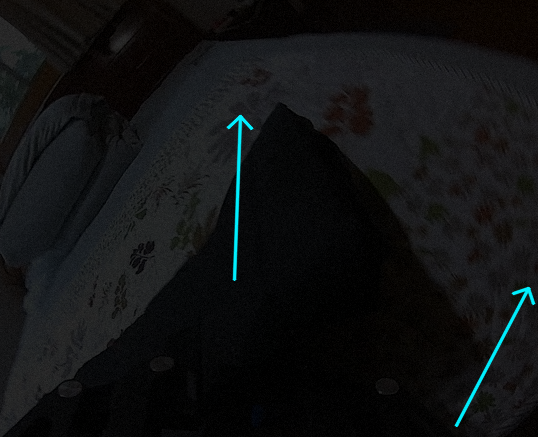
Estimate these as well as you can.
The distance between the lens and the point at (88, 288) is 65.7 cm.
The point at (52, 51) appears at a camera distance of 130.1 cm.
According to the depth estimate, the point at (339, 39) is 38.1 cm from the camera.
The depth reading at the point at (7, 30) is 125.2 cm.
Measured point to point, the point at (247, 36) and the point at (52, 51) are 122.3 cm apart.
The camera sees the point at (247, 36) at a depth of 151.2 cm.
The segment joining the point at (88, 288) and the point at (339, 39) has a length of 77.3 cm.
